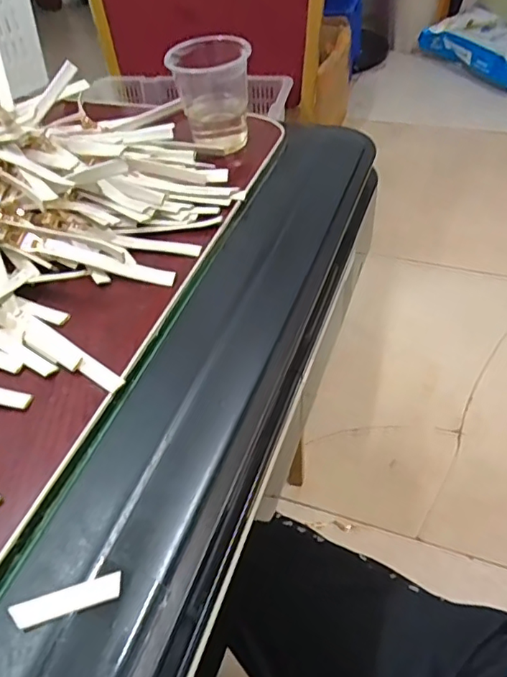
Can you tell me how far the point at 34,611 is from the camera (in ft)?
0.755

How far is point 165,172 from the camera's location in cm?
44.3

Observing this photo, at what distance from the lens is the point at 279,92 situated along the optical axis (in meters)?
1.025

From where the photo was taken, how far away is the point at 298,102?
3.466ft

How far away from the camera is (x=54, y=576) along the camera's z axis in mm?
241

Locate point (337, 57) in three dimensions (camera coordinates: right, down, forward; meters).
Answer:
(0.304, -1.013, 1.971)

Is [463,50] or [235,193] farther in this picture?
[463,50]

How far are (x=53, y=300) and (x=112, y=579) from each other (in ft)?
0.629

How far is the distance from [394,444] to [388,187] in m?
1.044

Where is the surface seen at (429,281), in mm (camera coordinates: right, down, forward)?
(472, -153, 1463)

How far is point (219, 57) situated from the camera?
1.486 feet

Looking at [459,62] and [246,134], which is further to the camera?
[459,62]

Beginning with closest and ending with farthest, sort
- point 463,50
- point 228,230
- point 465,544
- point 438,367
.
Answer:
point 228,230 → point 465,544 → point 438,367 → point 463,50

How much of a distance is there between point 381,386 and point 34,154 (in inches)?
38.03

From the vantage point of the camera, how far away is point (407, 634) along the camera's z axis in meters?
0.385

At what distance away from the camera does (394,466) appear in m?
1.141

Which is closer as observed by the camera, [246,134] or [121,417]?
[121,417]

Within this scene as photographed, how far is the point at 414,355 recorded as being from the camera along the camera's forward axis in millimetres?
1270

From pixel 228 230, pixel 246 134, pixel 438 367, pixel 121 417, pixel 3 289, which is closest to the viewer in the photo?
pixel 121 417

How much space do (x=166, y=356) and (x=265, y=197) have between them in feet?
0.573

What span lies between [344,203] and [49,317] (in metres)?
0.264

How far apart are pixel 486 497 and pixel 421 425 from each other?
0.640 feet

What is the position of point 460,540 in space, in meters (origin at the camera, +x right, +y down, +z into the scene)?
(0.382, 0.372, 1.000)
